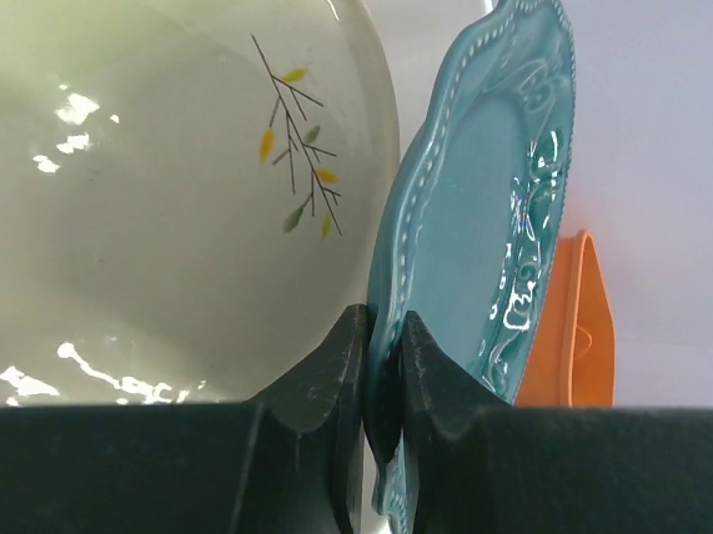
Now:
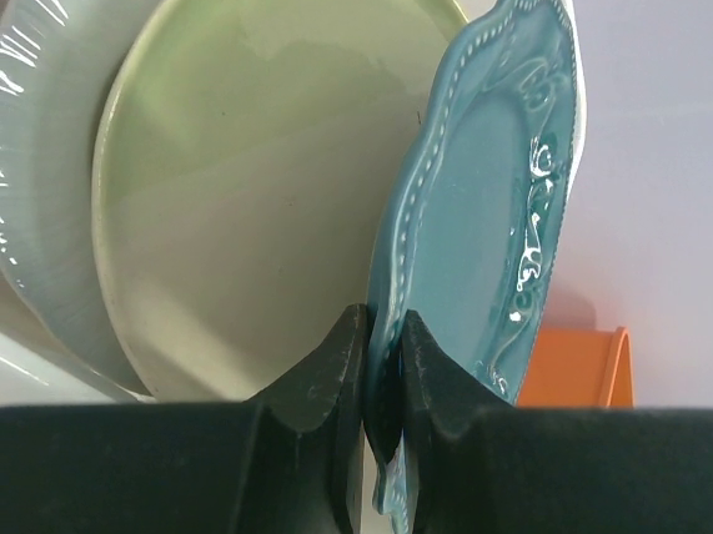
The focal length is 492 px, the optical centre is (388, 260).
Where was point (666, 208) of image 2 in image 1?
[606, 98]
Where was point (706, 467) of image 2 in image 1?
on the gripper
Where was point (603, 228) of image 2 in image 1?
hidden
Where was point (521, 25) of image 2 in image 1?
moved
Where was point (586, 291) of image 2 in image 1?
hidden
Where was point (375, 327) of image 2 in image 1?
on the gripper
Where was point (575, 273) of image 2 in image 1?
hidden
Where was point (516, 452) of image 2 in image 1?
on the gripper
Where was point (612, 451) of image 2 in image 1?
on the gripper
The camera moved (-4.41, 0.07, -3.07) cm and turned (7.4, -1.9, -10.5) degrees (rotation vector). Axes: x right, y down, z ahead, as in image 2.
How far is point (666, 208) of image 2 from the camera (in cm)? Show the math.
In image 1: (606, 98)
Lens distortion: small
Without the rotation = (606, 98) rotated by (-7.4, 1.9, 10.5) degrees = (639, 206)
Parallax in x = 639 − 666 = -27 px
Pixels from centre = 639 − 388 = 251 px
Depth = (focal length × move right − pixels from centre × move ahead) ÷ parallax = (492 × (-4.41) − 251 × (-3.07)) ÷ (-27) = (-2169.72 − (-770.57)) ÷ (-27) = -1399.15 ÷ (-27) = 51.8 cm
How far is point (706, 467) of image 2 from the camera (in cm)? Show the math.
In image 1: it moves with the camera, so can't triangulate
Estimated depth ≈ 3.1 cm
